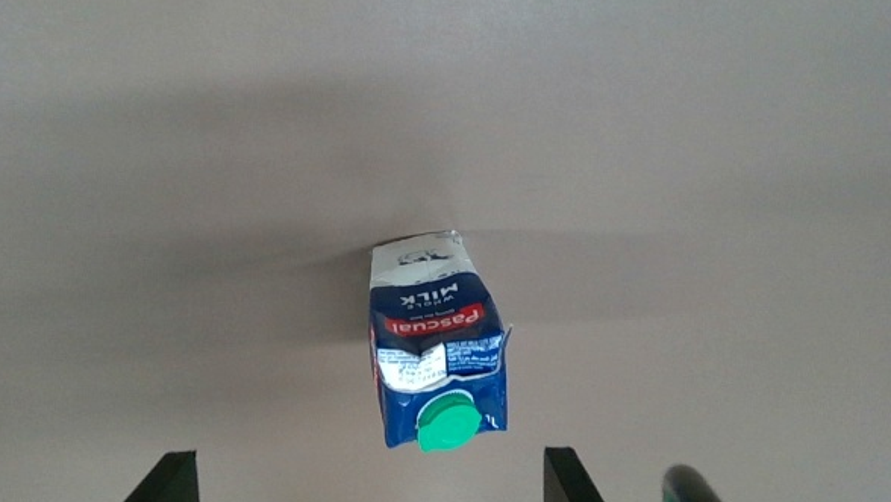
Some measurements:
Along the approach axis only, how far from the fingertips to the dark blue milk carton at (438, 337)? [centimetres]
The dark blue milk carton at (438, 337) is 14.6 cm ahead.
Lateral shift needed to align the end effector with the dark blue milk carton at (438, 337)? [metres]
0.027 m to the right, more or less.
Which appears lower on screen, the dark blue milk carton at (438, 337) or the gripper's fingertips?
In the photo, the gripper's fingertips appear lower than the dark blue milk carton at (438, 337).
